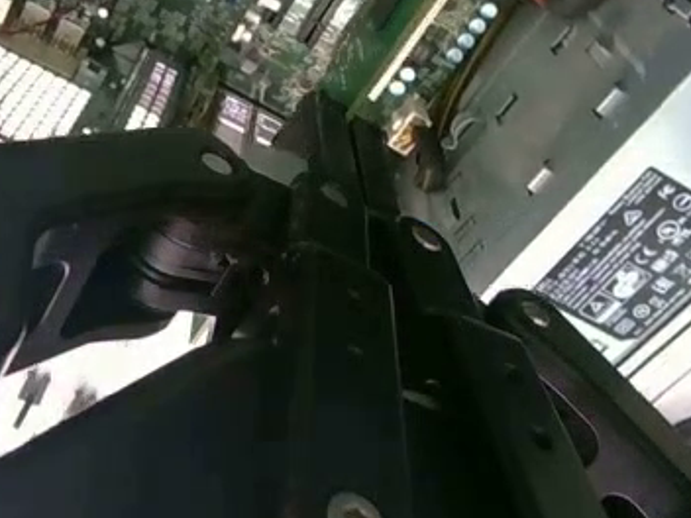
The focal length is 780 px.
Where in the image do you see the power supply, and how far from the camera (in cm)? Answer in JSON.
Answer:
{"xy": [638, 242], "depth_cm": 28.7}

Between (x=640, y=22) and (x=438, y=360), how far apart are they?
0.227 metres

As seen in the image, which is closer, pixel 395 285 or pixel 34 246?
pixel 34 246

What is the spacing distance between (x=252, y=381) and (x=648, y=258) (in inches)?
9.36

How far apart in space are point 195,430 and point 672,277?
0.258 meters

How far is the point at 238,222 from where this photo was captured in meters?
0.115

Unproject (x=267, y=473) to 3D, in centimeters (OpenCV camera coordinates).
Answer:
(-0.7, 2.0, 7.3)

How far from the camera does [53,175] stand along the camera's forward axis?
3.67 inches

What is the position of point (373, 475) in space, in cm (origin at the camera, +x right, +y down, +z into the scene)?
(0.2, 2.0, 7.4)

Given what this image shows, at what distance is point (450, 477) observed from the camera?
8.9cm

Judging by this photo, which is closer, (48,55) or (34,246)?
(34,246)

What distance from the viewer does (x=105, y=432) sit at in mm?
72

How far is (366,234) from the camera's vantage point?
121mm

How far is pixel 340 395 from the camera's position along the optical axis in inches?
3.18

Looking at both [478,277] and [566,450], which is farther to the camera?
[478,277]

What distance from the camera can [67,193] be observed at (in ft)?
0.303

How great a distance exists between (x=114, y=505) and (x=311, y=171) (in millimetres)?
77

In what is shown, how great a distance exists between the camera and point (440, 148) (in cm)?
36.5
